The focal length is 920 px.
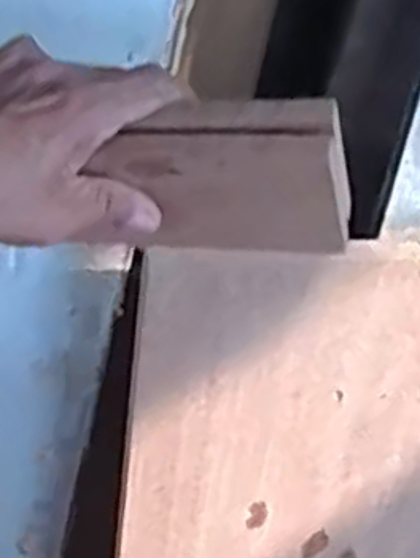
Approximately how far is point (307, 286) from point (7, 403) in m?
0.374

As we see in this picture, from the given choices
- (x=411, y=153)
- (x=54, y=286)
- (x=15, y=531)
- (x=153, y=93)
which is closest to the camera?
(x=153, y=93)

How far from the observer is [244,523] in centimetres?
76.5

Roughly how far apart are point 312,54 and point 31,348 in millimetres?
399

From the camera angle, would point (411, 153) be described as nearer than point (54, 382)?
Yes

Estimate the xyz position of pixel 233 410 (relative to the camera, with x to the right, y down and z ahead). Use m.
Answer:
(0.016, 0.097, 0.687)

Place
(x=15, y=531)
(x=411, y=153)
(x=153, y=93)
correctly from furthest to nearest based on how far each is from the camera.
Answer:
(x=15, y=531) > (x=411, y=153) > (x=153, y=93)

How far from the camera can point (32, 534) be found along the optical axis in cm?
98.6

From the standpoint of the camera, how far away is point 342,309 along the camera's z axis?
0.643 meters

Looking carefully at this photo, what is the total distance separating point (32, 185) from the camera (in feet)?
1.379

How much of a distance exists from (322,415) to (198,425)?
94 mm

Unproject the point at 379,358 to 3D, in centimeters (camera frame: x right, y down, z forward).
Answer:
(12.0, 5.7, 68.1)

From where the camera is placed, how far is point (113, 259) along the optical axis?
789 mm

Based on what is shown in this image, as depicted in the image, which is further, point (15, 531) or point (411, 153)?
point (15, 531)

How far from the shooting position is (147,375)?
0.640 metres

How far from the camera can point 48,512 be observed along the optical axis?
3.182ft

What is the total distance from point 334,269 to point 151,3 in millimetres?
231

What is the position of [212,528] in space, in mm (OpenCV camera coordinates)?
(1, 202, 759)

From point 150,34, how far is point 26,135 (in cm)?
28.3

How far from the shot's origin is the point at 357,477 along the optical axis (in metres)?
0.755

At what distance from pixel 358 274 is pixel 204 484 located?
0.716ft

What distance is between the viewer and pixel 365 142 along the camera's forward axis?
844mm
